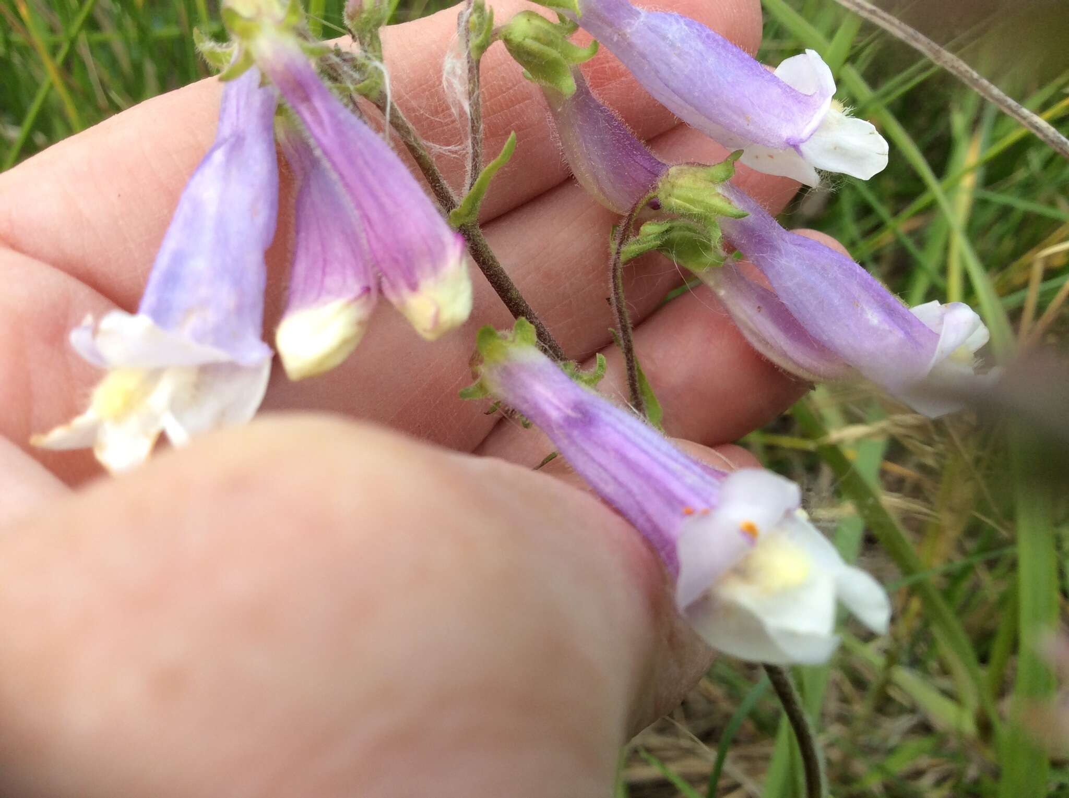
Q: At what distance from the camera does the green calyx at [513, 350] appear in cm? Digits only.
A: 12
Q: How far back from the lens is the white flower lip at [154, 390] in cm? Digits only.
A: 10
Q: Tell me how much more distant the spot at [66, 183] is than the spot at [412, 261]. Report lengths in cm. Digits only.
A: 3
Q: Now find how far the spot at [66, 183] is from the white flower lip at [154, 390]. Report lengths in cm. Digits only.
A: 4
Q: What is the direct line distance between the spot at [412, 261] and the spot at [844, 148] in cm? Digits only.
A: 5
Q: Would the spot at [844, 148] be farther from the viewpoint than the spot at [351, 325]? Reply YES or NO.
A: YES.
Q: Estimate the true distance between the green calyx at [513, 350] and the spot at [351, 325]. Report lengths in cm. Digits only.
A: 2
